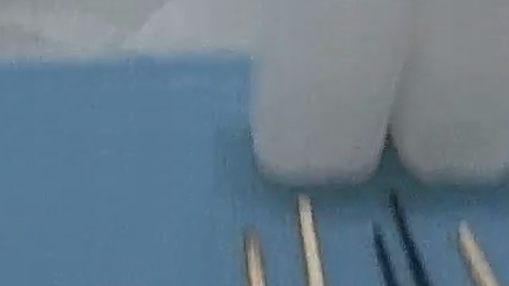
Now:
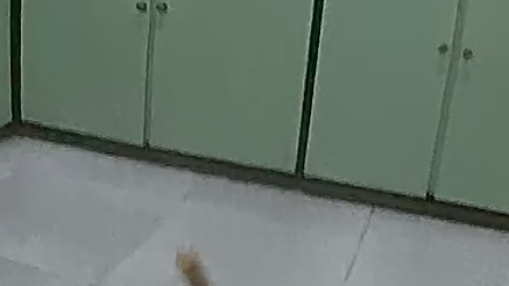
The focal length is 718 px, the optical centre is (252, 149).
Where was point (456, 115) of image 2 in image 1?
out of view
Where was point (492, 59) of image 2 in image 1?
out of view
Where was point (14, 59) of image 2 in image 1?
out of view
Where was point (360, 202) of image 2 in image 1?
out of view
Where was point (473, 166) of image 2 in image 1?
out of view
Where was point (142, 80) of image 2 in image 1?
out of view
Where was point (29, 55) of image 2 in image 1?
out of view
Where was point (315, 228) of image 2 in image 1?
out of view
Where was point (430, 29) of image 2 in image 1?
out of view
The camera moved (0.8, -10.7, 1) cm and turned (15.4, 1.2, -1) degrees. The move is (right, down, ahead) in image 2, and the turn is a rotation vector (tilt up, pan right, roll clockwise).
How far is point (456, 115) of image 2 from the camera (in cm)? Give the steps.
Same point in image 1: out of view, so can't triangulate
Estimated depth ≈ 182.2 cm
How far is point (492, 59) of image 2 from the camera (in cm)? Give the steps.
Same point in image 1: out of view, so can't triangulate
Estimated depth ≈ 174.4 cm
